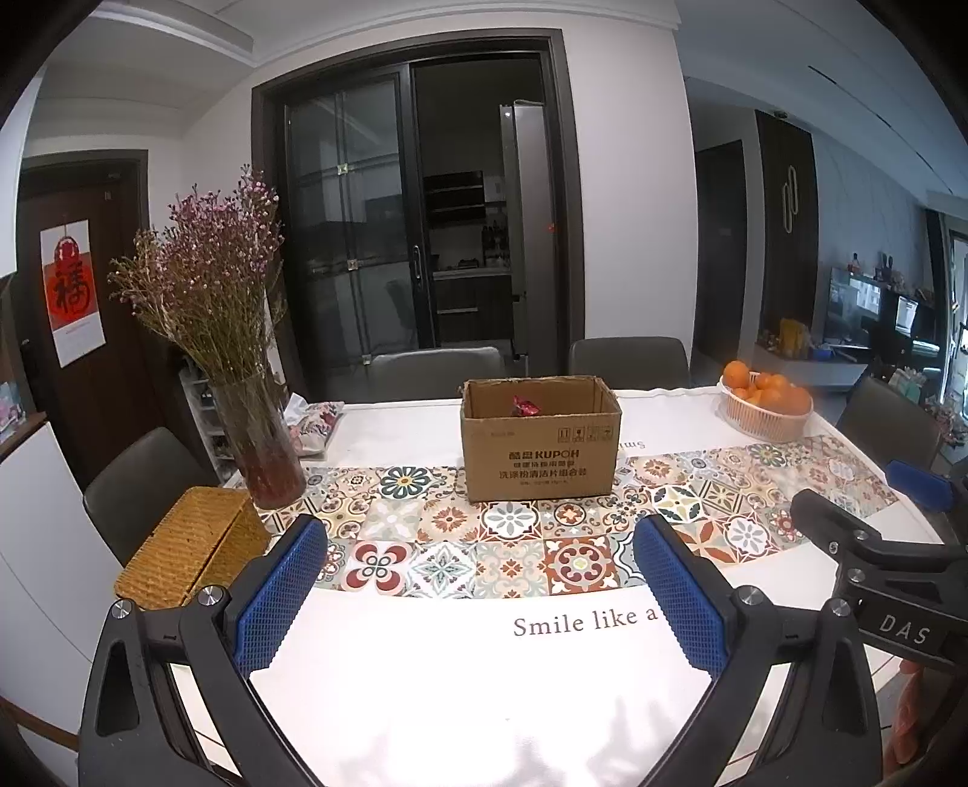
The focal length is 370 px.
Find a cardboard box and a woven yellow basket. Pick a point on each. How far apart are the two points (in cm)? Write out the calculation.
Cardboard box: pixel (562, 452), depth ~ 53.8 cm
Woven yellow basket: pixel (210, 534), depth ~ 40.3 cm
Gap across the image ~ 51.5 cm
Depth gap = 53.8 - 40.3 = 13.5 cm
Total distance = sqrt(gap across the image**2 + depth gap**2) = sqrt(51.5**2 + 13.5**2) = 53.2 cm
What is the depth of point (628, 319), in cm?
165.8
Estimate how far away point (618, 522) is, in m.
0.52
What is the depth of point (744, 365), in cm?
75.0
